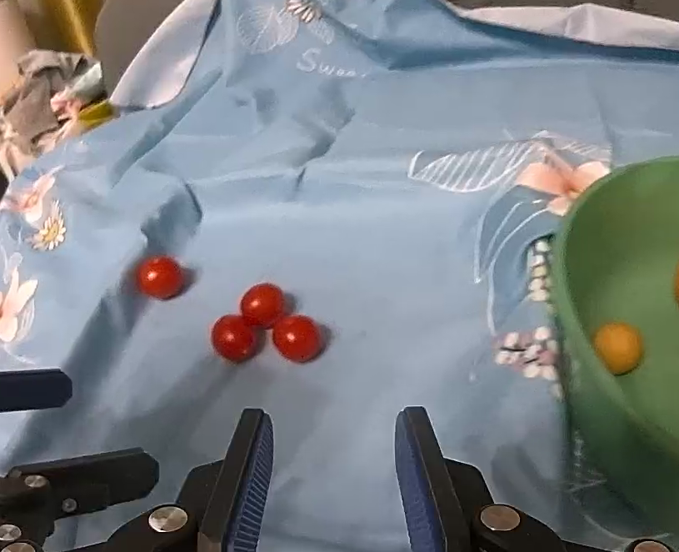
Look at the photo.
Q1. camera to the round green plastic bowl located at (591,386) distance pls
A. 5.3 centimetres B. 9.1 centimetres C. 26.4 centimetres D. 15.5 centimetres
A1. D

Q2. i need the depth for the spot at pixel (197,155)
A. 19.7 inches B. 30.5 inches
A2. A

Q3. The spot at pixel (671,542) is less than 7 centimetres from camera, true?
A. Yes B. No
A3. B

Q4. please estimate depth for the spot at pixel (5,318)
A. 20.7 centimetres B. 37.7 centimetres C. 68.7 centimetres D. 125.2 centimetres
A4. B

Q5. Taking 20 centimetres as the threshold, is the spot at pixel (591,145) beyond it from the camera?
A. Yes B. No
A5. A

